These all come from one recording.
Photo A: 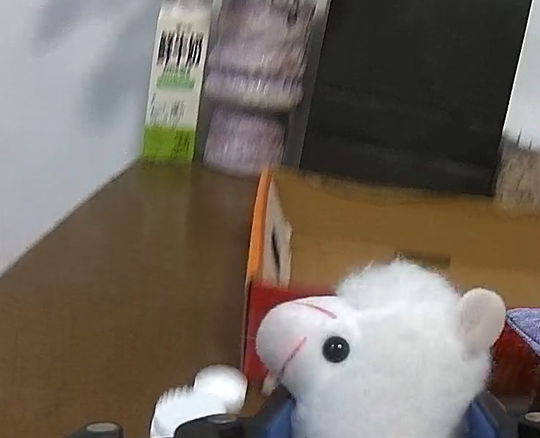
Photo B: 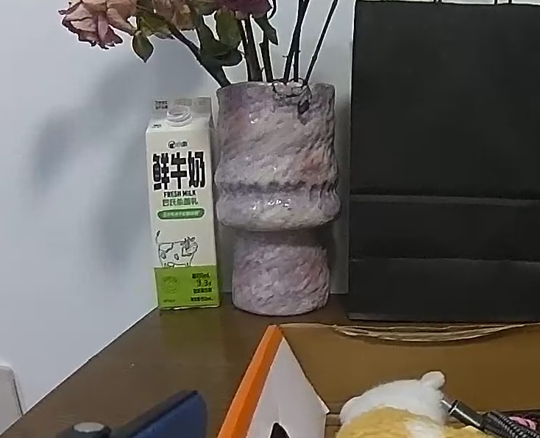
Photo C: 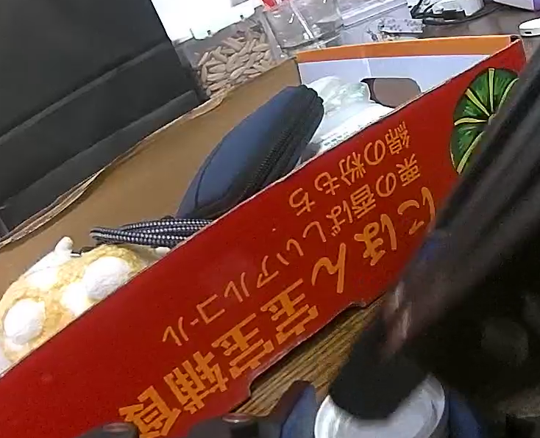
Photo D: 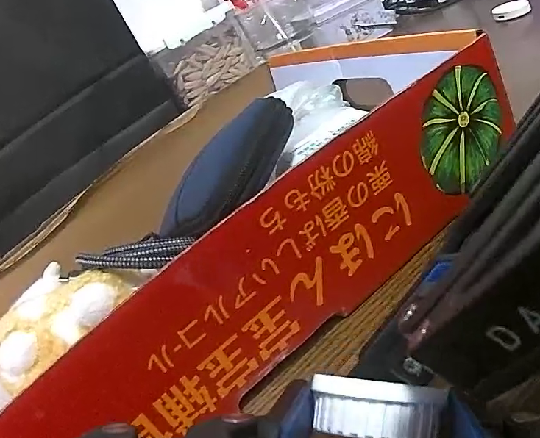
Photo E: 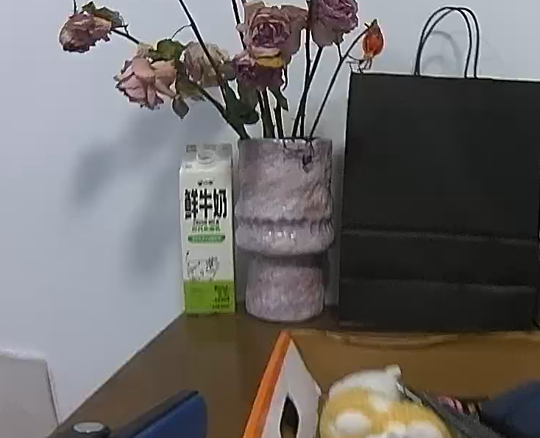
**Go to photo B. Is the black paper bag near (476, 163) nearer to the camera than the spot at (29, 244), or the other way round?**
The black paper bag near (476, 163) is in front.

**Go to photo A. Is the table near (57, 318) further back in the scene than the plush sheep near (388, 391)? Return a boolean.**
True

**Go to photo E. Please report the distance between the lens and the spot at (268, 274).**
Maybe 73.0 cm.

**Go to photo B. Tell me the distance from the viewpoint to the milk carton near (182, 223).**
The camera is 60.5 cm from the milk carton near (182, 223).

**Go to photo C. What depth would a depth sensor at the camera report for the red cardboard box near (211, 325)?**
19.3 cm or so.

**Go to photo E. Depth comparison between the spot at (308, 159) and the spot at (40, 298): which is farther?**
I think the spot at (40, 298).

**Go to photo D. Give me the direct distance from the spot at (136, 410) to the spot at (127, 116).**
roughly 45.2 cm

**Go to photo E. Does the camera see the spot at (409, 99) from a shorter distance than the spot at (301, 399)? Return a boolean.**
False

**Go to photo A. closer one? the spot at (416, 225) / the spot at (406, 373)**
The spot at (406, 373), I think.

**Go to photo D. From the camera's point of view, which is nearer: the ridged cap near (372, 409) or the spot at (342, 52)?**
It looks like the ridged cap near (372, 409) is nearer.

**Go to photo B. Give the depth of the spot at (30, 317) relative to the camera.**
80.6 cm from the camera.

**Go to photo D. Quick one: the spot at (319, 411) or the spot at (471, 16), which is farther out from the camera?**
The spot at (471, 16) sits farther back.

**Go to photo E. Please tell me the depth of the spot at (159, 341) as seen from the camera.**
Roughly 67.0 cm.

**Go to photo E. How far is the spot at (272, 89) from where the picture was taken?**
Roughly 64.5 cm from the viewpoint.

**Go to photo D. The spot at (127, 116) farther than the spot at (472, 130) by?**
34.4 cm more distance.

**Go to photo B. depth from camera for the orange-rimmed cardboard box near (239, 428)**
About 21.9 cm.

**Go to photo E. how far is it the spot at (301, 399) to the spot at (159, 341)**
The distance is about 28.3 cm.

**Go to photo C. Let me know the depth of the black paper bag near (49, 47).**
Depth: 53.9 cm.

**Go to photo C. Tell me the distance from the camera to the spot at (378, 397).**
Looks like 11.7 cm.

